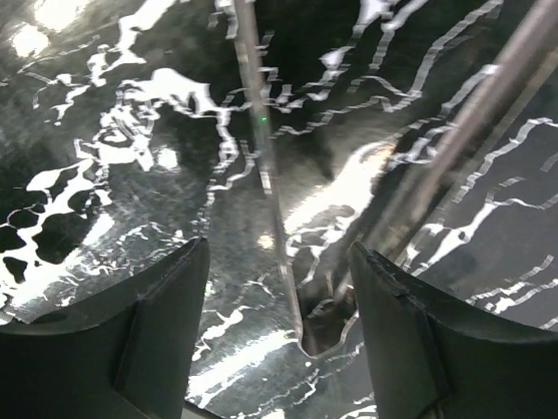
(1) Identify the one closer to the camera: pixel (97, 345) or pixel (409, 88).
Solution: pixel (97, 345)
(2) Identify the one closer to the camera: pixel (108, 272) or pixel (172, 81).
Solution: pixel (172, 81)
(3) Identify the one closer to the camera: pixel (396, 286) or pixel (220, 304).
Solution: pixel (396, 286)
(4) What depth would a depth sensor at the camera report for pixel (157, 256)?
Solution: about 182 mm
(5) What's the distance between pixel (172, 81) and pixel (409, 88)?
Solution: about 86 mm
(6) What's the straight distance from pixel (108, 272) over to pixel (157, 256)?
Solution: about 26 mm
